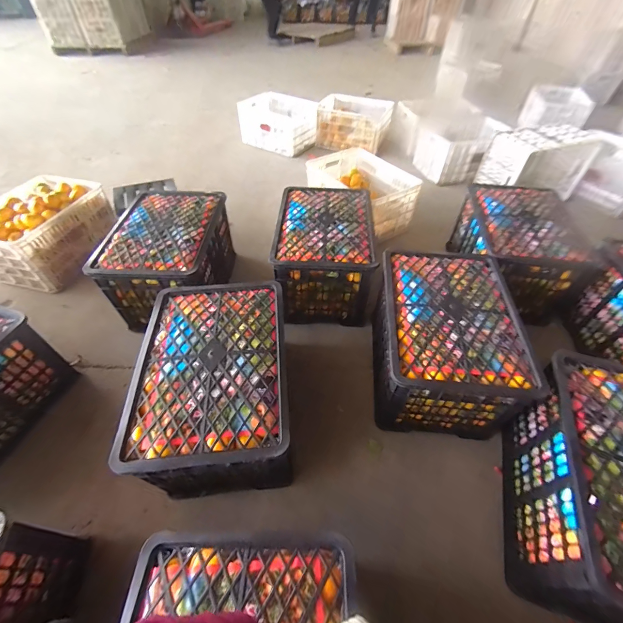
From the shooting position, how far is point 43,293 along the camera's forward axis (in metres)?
1.369

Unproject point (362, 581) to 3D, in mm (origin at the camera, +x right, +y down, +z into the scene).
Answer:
(137, 723, 844)

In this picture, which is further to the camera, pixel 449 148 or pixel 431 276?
pixel 449 148

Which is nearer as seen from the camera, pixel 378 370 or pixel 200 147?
pixel 378 370

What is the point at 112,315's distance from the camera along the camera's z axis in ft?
4.323

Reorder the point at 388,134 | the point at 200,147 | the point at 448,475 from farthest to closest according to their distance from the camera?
the point at 388,134 > the point at 200,147 > the point at 448,475

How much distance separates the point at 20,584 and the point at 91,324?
0.886 m

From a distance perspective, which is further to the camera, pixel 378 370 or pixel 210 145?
pixel 210 145

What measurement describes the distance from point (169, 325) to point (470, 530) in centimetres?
95.9

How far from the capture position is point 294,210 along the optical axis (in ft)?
3.903

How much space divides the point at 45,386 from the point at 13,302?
0.664m

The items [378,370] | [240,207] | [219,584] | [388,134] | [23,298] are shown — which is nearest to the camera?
[219,584]

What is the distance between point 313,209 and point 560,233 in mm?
888

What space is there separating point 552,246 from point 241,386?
111.6cm

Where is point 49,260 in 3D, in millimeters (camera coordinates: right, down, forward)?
(-1085, -209, 1300)

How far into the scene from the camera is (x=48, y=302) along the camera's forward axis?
138.3 cm

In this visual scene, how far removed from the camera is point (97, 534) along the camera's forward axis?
0.823m

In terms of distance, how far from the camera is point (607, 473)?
619mm

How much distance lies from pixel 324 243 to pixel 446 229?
1454 mm

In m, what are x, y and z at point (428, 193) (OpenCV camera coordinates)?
(0.782, -0.792, 2.101)

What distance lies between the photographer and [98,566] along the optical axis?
78.5 centimetres

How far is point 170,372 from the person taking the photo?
0.749 meters

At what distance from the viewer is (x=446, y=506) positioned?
0.873 m
